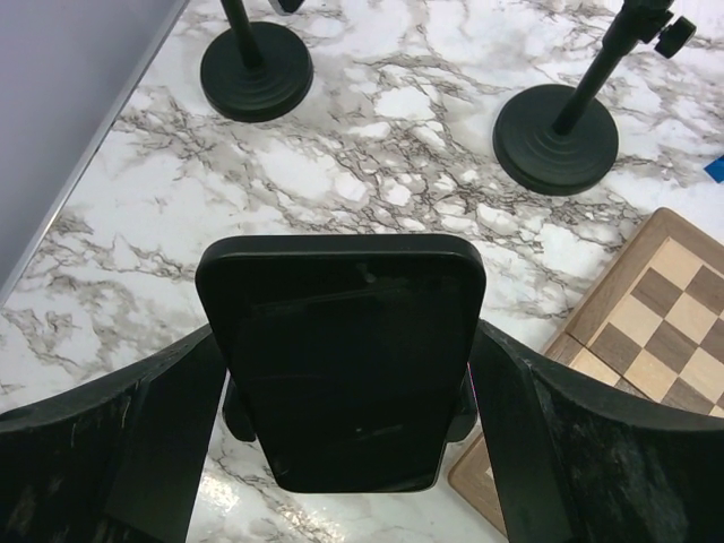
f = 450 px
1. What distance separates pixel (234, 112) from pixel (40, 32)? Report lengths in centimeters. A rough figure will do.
18 cm
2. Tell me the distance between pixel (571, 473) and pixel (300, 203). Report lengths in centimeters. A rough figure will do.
36 cm
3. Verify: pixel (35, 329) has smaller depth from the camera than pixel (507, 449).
no
